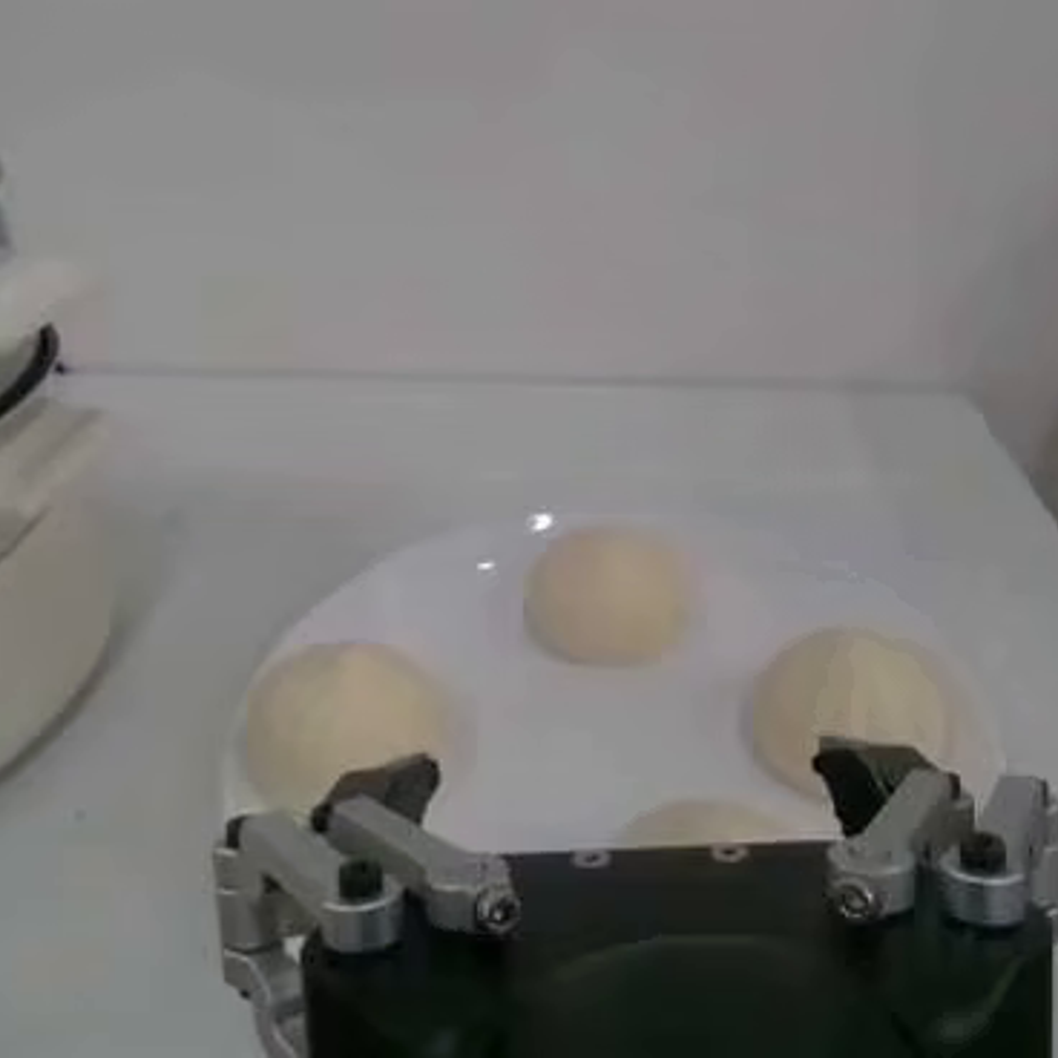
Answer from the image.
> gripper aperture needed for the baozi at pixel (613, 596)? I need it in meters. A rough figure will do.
0.09 m.
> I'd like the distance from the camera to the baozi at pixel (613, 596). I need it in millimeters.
485 mm.
